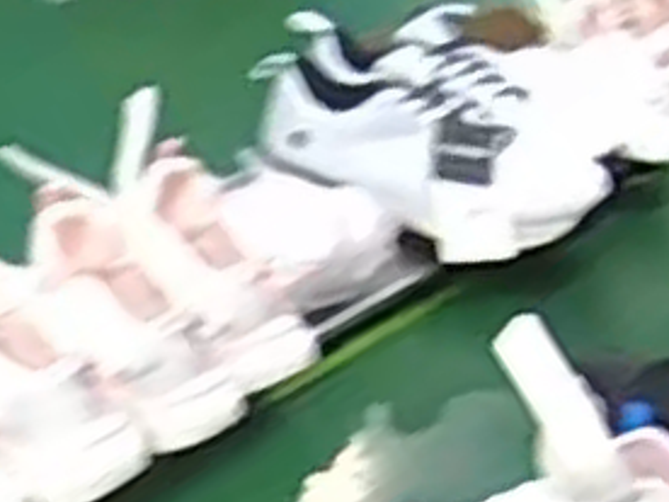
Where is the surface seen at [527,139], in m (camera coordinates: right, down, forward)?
(0.162, -0.094, 1.357)

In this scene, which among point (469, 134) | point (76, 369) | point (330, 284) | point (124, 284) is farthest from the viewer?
point (469, 134)

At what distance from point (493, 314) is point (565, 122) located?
0.21 metres

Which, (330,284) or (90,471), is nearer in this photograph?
(90,471)

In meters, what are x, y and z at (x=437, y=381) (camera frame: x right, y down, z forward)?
(0.079, 0.100, 1.240)

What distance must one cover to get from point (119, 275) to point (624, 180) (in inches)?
23.12

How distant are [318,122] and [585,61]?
0.34m

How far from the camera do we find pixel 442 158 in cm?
131.8

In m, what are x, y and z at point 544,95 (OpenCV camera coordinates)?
(0.188, -0.140, 1.446)

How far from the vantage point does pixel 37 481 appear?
0.95 m

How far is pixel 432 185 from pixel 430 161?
0.065 feet

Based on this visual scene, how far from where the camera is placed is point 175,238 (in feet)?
3.64

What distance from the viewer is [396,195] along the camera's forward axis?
1320mm

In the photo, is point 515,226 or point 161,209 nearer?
point 161,209

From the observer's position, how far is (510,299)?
130.5cm

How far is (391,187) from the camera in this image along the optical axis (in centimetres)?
131.9

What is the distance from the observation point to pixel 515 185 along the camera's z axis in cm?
131.3

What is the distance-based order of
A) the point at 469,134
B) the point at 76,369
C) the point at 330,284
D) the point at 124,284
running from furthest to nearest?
1. the point at 469,134
2. the point at 330,284
3. the point at 124,284
4. the point at 76,369

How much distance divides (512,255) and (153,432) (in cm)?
39.6

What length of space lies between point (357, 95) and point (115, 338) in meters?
0.39

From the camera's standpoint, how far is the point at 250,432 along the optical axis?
3.957ft

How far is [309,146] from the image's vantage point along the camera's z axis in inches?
53.05

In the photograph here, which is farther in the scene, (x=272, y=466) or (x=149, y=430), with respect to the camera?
(x=272, y=466)
